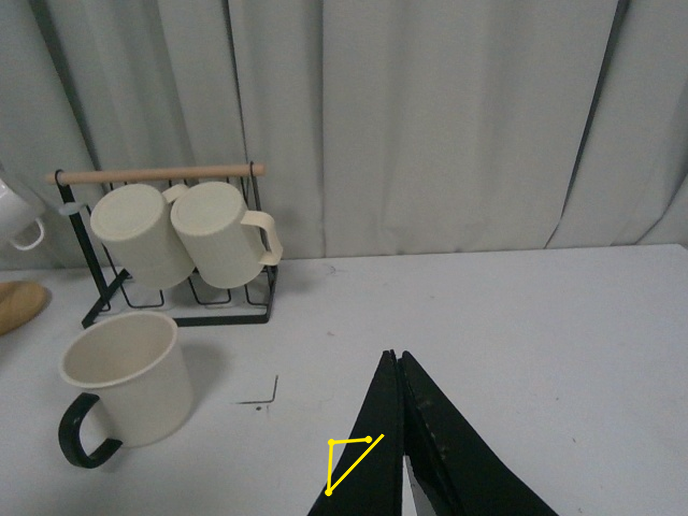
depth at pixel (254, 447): 376 mm
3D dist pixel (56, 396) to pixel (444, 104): 531 mm
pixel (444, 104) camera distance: 508 mm
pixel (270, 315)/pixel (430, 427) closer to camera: Pixel (430, 427)
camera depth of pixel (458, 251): 650 mm
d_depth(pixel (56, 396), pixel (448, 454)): 366 mm
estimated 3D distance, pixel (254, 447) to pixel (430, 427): 346 mm
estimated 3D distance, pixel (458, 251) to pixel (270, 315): 301 mm
